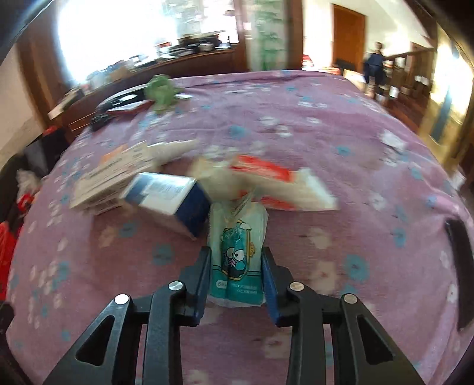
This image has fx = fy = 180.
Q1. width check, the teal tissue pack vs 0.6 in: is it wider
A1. yep

